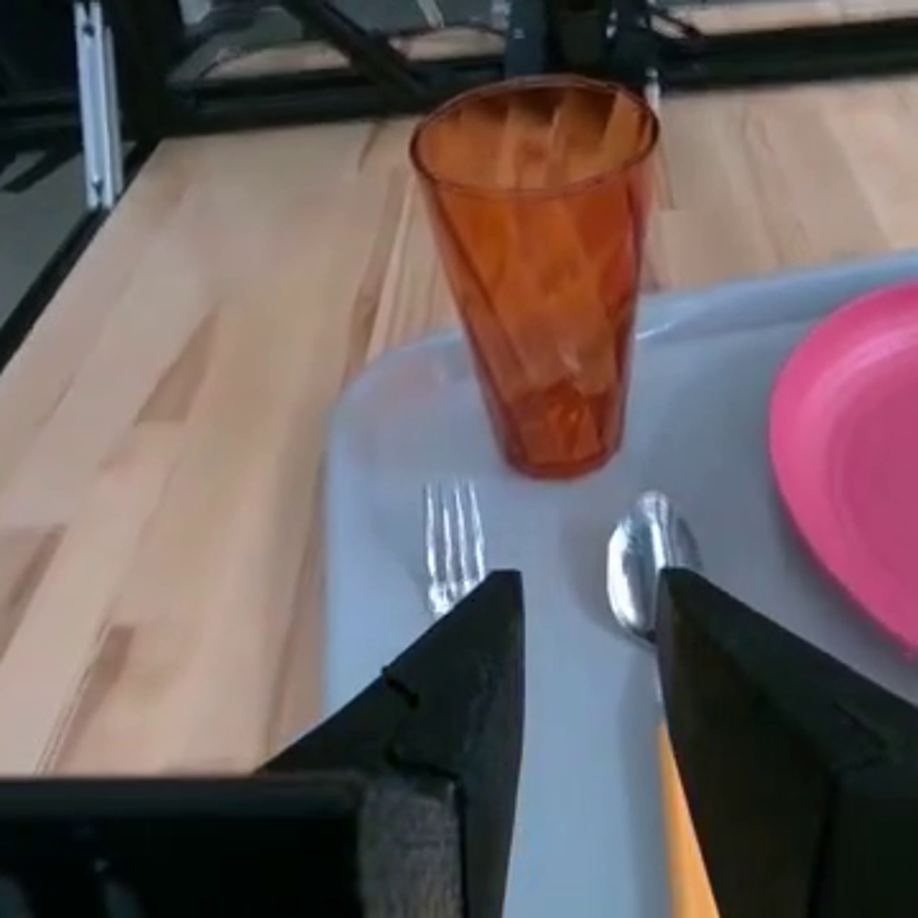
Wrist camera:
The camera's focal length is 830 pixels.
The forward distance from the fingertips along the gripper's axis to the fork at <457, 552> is 0.239 meters.
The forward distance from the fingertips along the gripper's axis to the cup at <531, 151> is 0.260 meters.
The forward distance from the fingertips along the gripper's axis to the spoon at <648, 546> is 0.231 meters.
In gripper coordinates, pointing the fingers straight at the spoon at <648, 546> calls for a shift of 0.046 meters to the right and 0.107 meters down.
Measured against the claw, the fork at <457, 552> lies left.
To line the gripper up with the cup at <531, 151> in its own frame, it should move 0.006 meters to the left and 0.055 meters up.
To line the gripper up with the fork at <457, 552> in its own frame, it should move 0.038 meters to the left and 0.114 meters down.
